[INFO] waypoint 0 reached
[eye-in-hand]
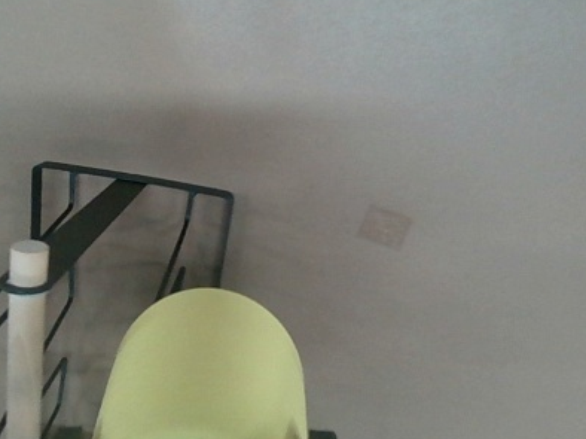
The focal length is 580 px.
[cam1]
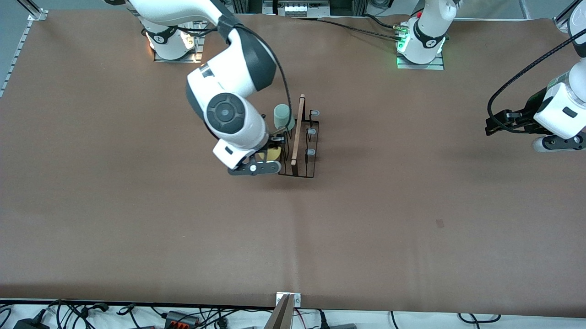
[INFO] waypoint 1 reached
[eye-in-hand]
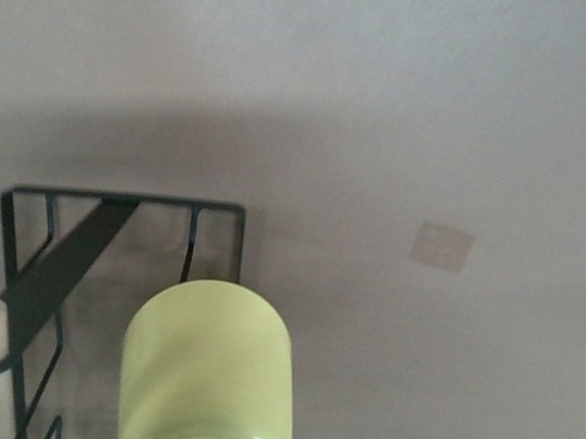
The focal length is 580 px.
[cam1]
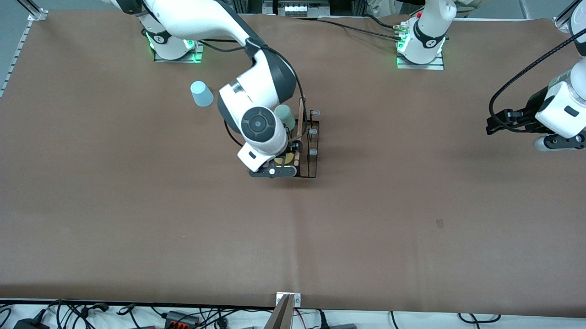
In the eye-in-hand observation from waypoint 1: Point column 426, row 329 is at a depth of 33.4 centimetres.
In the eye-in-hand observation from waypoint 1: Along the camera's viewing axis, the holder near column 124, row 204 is 29.5 centimetres out.
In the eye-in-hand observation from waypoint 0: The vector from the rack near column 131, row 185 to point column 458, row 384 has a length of 26.5 centimetres.
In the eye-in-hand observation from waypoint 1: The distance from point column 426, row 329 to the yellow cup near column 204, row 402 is 17.6 centimetres.
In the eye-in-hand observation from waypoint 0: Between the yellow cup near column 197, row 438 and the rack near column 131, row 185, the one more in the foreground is the yellow cup.
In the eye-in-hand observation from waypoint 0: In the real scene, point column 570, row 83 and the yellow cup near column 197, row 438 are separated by 32.0 centimetres, point to point.
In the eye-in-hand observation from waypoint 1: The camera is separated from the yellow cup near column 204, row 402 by 19.4 centimetres.
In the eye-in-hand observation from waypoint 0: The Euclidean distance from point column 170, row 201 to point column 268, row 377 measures 23.4 centimetres.
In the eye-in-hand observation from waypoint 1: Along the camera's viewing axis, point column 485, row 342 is 33.8 centimetres out.
